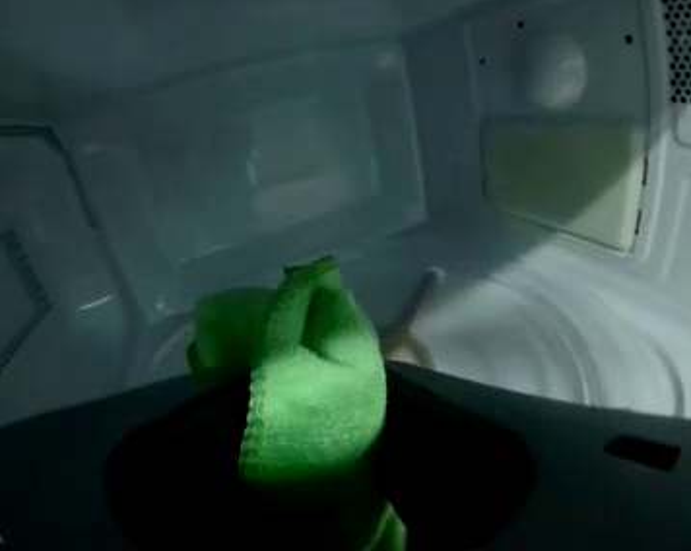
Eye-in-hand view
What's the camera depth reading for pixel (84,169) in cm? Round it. 15 cm.
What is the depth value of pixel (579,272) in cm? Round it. 16 cm.
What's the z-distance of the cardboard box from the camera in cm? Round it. I can't spot any cardboard box.
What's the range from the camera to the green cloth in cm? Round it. 9 cm.
